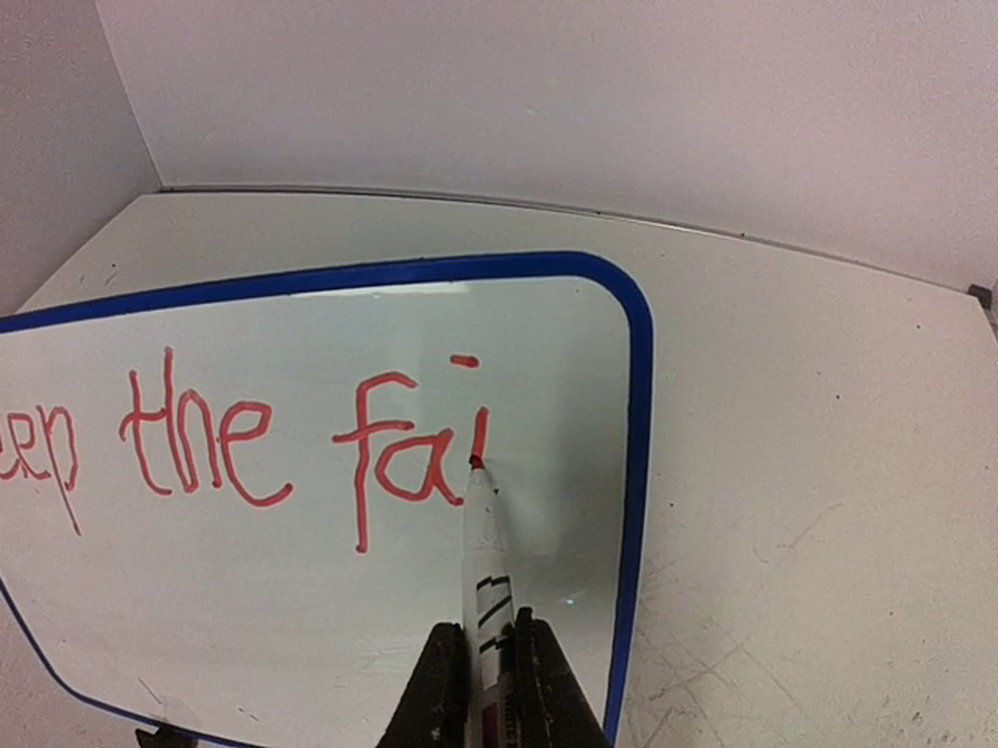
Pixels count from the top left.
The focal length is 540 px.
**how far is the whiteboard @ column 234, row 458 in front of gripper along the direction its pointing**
about 5.8 centimeters

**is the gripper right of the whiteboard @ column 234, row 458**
yes

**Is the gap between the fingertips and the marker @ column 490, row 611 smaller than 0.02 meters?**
yes

